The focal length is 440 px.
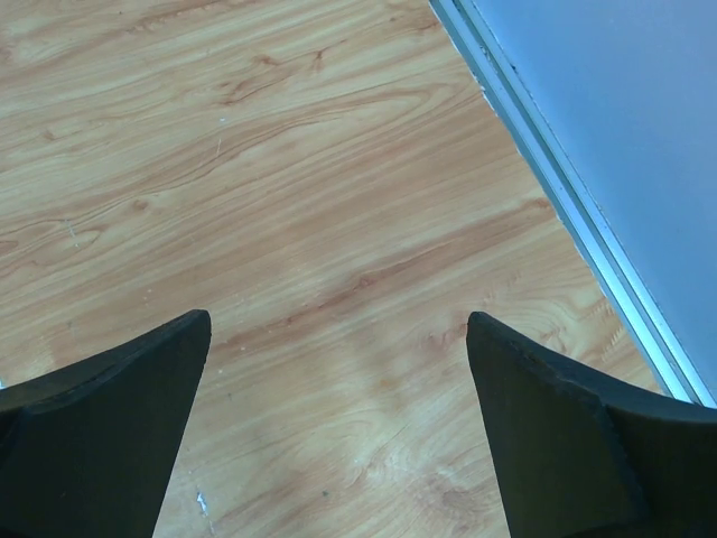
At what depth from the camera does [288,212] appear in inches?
11.70

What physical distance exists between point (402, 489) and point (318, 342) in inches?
4.00

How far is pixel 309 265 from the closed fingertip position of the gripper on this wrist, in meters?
0.144

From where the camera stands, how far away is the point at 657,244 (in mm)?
318

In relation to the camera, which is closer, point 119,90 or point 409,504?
point 409,504

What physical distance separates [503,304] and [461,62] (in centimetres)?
18.9

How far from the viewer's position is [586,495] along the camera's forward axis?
7.5cm

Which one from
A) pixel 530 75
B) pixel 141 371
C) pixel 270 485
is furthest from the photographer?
pixel 530 75

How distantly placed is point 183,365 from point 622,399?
0.363 feet

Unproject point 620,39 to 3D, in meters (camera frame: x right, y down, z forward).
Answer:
(0.172, -0.147, 0.279)

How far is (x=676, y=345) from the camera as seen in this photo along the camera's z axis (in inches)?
12.80

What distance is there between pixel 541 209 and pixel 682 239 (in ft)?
0.318

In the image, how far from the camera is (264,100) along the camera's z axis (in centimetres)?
31.6

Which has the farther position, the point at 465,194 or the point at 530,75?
the point at 530,75

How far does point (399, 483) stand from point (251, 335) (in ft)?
0.419

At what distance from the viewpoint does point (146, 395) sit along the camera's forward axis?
0.105m

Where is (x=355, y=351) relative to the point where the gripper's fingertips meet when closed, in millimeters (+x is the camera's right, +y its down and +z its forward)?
(7, 35, 129)

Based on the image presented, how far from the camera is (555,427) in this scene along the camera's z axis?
86 millimetres

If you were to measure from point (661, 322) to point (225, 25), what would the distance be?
0.401 meters

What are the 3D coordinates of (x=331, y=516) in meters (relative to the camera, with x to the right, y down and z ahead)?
(-0.014, 0.147, 0.255)

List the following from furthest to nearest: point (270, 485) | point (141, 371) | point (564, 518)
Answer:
1. point (270, 485)
2. point (141, 371)
3. point (564, 518)

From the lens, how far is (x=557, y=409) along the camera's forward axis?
0.279 feet

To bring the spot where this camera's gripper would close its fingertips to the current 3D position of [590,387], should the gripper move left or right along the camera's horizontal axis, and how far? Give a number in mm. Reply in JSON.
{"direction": "right", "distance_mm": 52}

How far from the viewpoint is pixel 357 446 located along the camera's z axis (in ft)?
0.869

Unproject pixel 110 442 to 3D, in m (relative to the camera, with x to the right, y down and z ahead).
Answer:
(-0.051, 0.037, 0.090)

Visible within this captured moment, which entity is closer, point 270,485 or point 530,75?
point 270,485

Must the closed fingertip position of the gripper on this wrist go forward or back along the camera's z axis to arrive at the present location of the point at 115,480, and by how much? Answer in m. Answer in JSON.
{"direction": "back", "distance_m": 0.057}
